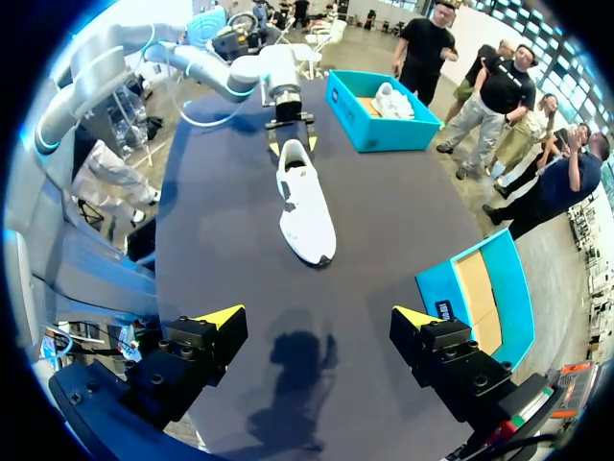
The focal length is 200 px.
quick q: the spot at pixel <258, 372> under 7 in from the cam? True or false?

False

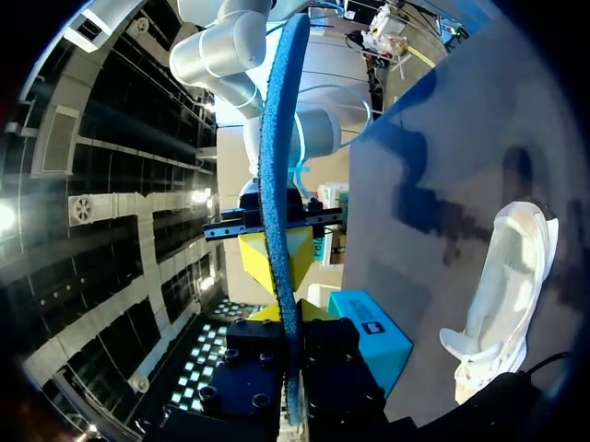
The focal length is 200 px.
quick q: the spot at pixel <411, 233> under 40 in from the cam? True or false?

True

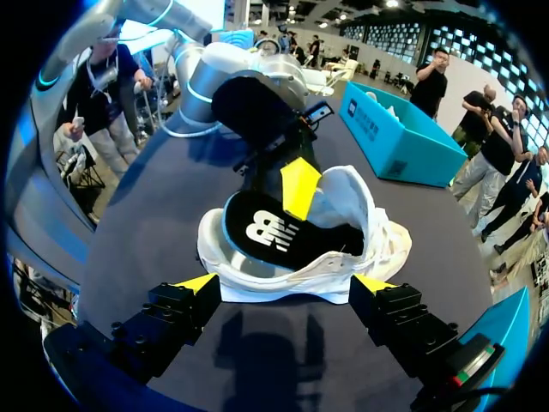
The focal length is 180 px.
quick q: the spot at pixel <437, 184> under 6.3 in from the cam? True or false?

False

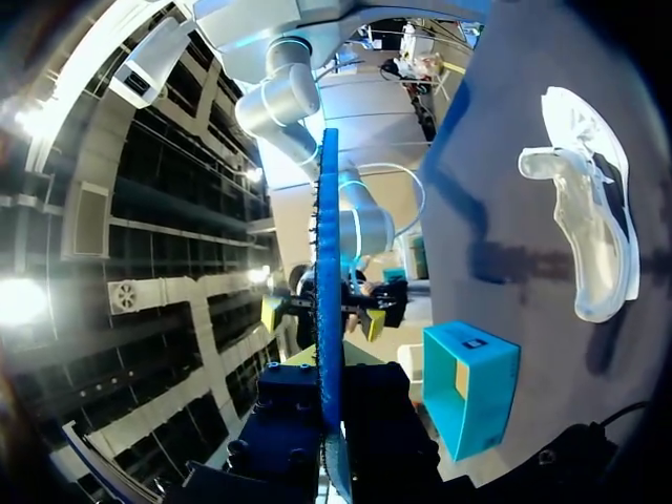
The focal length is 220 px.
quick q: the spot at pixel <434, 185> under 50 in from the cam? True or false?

True

